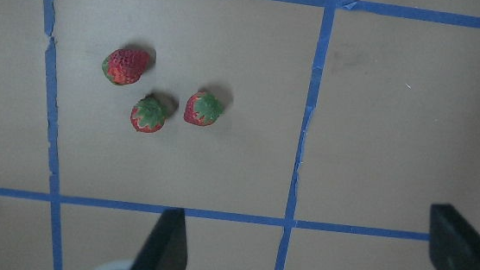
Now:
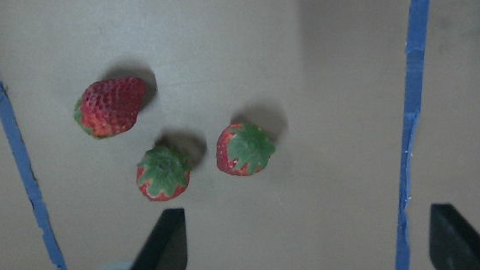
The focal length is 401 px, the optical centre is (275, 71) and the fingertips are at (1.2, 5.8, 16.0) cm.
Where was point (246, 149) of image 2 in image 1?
[205, 107]
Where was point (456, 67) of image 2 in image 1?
[339, 83]
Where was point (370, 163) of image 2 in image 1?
[280, 134]
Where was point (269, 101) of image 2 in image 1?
[224, 82]
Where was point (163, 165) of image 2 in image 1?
[150, 109]
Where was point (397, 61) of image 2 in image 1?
[306, 73]
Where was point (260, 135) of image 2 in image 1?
[215, 101]
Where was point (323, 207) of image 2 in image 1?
[246, 159]
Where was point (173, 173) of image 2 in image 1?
[156, 115]
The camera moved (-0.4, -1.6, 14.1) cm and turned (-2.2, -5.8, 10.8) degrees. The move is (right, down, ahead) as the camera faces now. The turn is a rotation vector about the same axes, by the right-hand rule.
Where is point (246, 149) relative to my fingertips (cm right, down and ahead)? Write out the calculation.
Match in image 1: (205, 107)
Lens distortion: small
Corrected for the turn = (205, 107) rotated by (2.2, 5.8, -10.8) degrees = (253, 100)
Shift in y = 100 - 149 = -49 px
Pixels from centre = 100 - 71 = 29 px
Depth = (focal length * move down - pixels from centre * move ahead) / shift = (401 * (-1.6) - 29 * 14.1) / (-49) = (-641.6 - 408.9) / (-49) = -1050.5 / (-49) = 21.4 cm
Right of the camera = (x - centre x) * depth / focal length = (246 - 275) * 21.4 / 401 = -1.5 cm
Down from the camera = (y - centre y) * depth / focal length = (149 - 71) * 21.4 / 401 = 4.2 cm
Offset = (right, down, depth) - fingertips = (-1.5, 4.2, 21.4) - (1.2, 5.8, 16.0) = (-2.7, -1.6, 5.4) cm
Between the fingers? no
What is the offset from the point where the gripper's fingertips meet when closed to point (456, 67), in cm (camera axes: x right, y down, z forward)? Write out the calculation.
Match in image 1: (339, 83)
Lens distortion: small
Corrected for the turn = (339, 83) rotated by (2.2, 5.8, -10.8) degrees = (381, 51)
Shift in x = 381 - 456 = -75 px
Pixels from centre = 381 - 275 = 106 px
Depth = (focal length * move right - pixels from centre * move ahead) / shift = (401 * (-0.4) - 106 * 14.1) / (-75) = (-160.4 - 1494.6) / (-75) = -1655 / (-75) = 22.1 cm
Right of the camera = (x - centre x) * depth / focal length = (456 - 275) * 22.1 / 401 = 10.0 cm
Down from the camera = (y - centre y) * depth / focal length = (67 - 71) * 22.1 / 401 = -0.2 cm
Offset = (right, down, depth) - fingertips = (10.0, -0.2, 22.1) - (1.2, 5.8, 16.0) = (8.8, -6.0, 6.1) cm
Between the fingers? no
